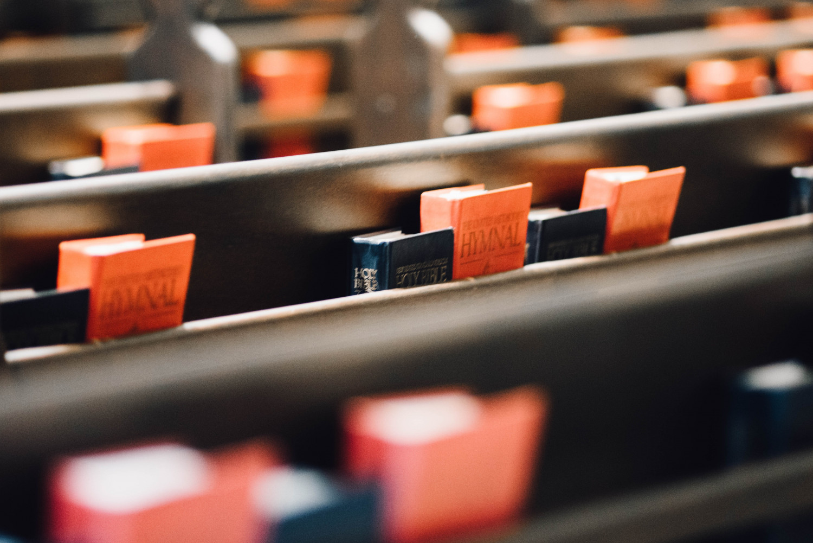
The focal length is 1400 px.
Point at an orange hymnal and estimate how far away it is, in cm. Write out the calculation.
Position in the image: (128, 281)
Edge pixels: (57, 278), (187, 284)
Size in the image = √((187 - 57)² + (284 - 278)²) = 130 px
Real size ≈ 16.3 cm
Depth = focal length · real size / size in the image = 1400 · 16.3 / 130 = 175.5 cm
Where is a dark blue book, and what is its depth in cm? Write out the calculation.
Position in the image: (401, 260)
Edge pixels: (350, 268), (453, 250)
Size in the image = √((453 - 350)² + (268 - 250)²) = 105 px
Real size ≈ 14.2 cm
Depth = focal length · real size / size in the image = 1400 · 14.2 / 105 = 189.3 cm
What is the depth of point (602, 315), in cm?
127.9
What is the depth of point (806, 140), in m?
2.310
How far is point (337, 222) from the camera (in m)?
1.954
